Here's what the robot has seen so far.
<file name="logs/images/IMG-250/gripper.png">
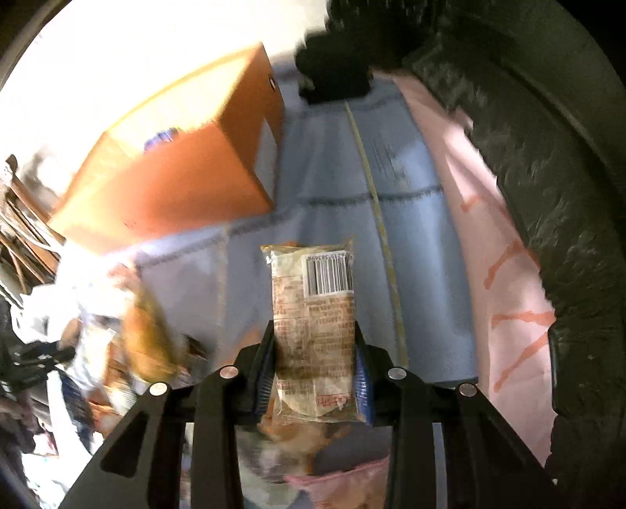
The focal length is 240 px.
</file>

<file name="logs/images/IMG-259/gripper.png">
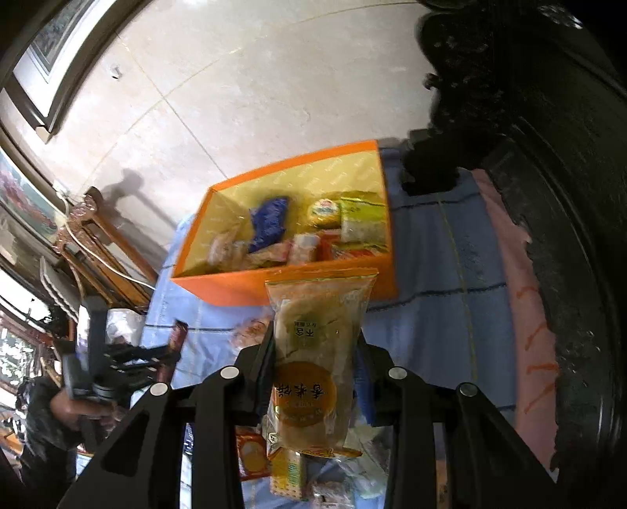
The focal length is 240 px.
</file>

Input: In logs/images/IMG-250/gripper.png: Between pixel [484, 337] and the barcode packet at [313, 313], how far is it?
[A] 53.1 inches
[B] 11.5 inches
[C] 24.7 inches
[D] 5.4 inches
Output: [D] 5.4 inches
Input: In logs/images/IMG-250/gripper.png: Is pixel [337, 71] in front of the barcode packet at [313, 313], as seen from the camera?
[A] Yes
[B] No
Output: [B] No
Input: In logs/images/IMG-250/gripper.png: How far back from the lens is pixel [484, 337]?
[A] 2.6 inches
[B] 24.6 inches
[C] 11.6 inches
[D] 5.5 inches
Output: [D] 5.5 inches
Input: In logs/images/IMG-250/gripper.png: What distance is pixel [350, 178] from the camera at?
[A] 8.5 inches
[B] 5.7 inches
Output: [A] 8.5 inches
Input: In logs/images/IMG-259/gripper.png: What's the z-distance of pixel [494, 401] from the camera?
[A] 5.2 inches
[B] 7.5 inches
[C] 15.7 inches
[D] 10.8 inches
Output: [B] 7.5 inches
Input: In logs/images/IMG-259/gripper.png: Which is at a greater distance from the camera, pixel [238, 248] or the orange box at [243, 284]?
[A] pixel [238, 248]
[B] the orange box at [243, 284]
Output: [A] pixel [238, 248]
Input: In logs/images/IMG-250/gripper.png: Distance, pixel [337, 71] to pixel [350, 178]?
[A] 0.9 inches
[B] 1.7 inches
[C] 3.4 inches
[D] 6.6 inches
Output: [D] 6.6 inches
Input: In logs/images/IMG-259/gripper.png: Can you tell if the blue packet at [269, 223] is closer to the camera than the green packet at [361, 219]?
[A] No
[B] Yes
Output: [A] No
